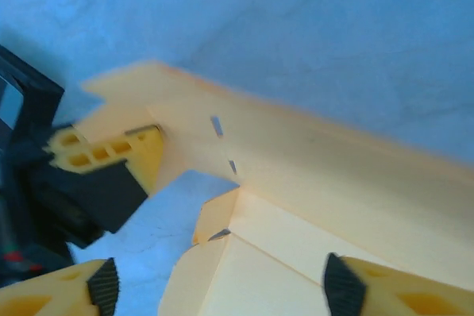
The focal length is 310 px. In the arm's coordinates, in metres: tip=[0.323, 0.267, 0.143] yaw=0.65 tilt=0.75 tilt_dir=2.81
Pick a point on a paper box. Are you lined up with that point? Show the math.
Paper box: pixel (233, 287)
Spot straight below the gripper: (313, 231)
Error right in the picture ≈ -0.064 m
Error up in the picture ≈ -0.044 m
Picture right, in the arm's axes = (cos(yaw), sin(yaw)) = (cos(0.65), sin(0.65)) = (0.796, 0.605)
Picture up, in the arm's axes = (-sin(yaw), cos(yaw)) = (-0.605, 0.796)
Move = error right × picture right + error up × picture up = -0.064 × (0.796, 0.605) + (-0.044) × (-0.605, 0.796) = (-0.024, -0.074) m
Goal = tip + move = (0.323, 0.267) + (-0.024, -0.074) = (0.299, 0.193) m
Distance to move = √((-0.024)² + (-0.074)²) = 0.078 m
Lined up (within 0.02 m)? 0.078 ≥ 0.02, so no
